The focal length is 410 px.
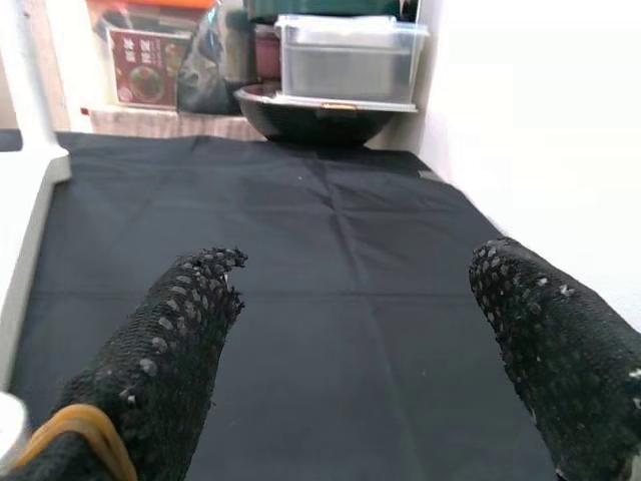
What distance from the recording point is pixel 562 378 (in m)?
0.068

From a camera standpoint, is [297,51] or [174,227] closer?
[174,227]

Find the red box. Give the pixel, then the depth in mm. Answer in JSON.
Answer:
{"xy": [143, 67], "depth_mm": 989}

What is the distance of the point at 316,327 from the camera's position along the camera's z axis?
0.300 metres

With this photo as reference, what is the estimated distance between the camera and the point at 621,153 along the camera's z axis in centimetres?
32.9

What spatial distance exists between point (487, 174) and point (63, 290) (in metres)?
0.487

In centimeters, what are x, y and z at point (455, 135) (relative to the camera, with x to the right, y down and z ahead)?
(20.9, -15.6, 63.1)

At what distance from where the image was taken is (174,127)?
1012 mm

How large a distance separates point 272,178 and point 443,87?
13.02 inches

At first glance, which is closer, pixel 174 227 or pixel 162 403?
pixel 162 403

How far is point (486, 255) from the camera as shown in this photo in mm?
95

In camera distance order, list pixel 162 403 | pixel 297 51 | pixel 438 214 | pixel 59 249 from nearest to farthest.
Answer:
pixel 162 403
pixel 59 249
pixel 438 214
pixel 297 51

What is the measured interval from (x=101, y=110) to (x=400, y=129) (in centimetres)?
72.0

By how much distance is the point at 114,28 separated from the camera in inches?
37.70

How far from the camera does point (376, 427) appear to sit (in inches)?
8.78

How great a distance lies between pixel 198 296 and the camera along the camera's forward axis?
0.255ft

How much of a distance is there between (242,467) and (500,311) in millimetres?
162

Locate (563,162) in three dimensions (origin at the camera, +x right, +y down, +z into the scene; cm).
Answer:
(23.5, -7.1, 39.1)
